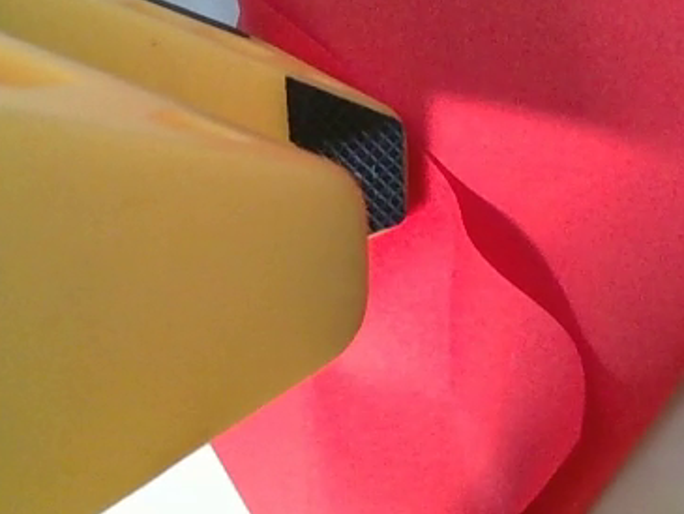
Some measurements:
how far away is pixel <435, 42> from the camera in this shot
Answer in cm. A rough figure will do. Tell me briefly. In this image, the depth of pixel <435, 42> is roughly 9 cm.
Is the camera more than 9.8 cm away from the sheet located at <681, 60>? nope
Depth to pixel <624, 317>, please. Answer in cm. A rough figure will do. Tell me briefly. In this image, the depth of pixel <624, 317> is roughly 7 cm.
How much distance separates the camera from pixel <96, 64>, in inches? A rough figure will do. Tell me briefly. In this image, the depth of pixel <96, 64> is roughly 4 in.
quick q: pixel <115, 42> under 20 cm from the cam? yep
